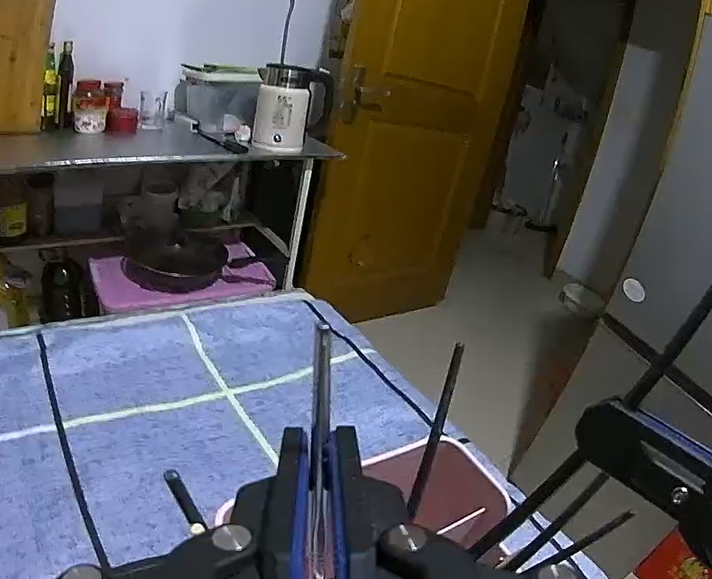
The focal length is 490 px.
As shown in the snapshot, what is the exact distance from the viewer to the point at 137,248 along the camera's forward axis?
1.345 metres

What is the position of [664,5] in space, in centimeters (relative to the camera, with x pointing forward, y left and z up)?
(201.3, -179.7, 163.6)

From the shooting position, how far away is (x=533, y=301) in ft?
8.619

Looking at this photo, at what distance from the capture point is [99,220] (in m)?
1.339

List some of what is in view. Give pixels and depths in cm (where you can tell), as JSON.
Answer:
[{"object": "open yellow door", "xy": [426, 73], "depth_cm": 155.2}, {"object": "thin metal chopstick", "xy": [321, 390]}, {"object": "metal shelf", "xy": [114, 148], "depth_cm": 108.5}, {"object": "pink utensil holder", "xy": [469, 469], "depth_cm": 26.2}]

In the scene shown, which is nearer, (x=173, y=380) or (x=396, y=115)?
(x=173, y=380)

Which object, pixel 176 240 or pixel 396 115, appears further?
pixel 396 115

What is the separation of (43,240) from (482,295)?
2.058 metres

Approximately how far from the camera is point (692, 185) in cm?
85.0

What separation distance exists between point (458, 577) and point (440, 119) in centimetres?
179.1

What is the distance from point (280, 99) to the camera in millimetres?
1201

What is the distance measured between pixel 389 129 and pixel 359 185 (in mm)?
220

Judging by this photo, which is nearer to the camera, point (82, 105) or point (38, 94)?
point (38, 94)

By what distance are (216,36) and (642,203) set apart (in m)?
2.397

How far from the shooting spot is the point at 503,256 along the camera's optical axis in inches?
122.67

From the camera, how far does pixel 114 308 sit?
118.4 centimetres

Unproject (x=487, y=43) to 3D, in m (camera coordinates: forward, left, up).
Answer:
(1.649, -0.518, 0.939)

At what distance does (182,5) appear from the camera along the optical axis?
128.6 cm
